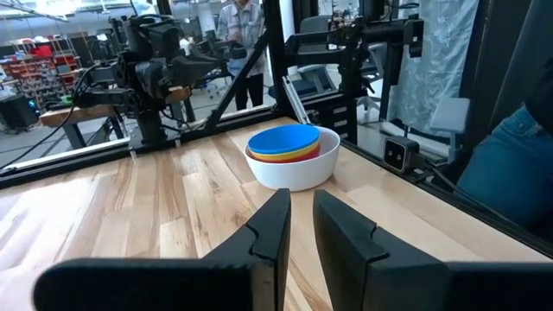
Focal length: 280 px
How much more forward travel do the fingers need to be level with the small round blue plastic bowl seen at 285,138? 405 mm
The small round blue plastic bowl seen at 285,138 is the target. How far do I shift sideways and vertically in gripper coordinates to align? right 1 mm, then down 87 mm
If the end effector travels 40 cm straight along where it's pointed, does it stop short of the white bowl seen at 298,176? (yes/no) no
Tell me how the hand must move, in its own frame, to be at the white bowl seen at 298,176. right 18 mm, then down 112 mm, then forward 287 mm
